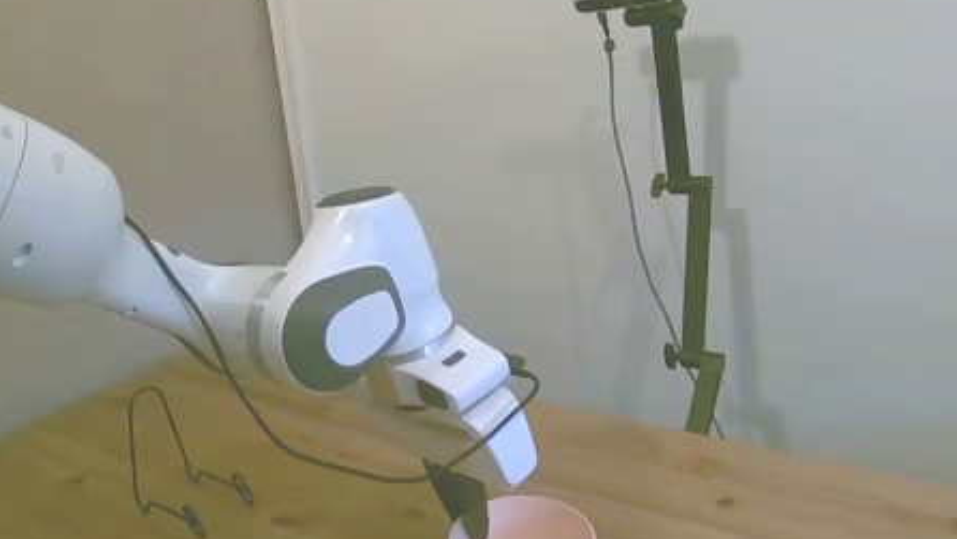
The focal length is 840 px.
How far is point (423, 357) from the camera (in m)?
0.680
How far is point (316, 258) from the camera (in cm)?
63.2
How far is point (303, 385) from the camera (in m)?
0.614
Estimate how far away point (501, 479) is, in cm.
66.9
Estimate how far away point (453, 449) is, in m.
0.707
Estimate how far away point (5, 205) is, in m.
0.462
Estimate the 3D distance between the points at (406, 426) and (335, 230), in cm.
21.3
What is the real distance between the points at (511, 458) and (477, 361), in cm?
7.9
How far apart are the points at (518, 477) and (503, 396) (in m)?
0.064
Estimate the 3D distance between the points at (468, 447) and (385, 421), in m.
0.116
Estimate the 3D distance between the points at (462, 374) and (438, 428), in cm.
7.7
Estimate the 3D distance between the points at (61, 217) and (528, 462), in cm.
40.5
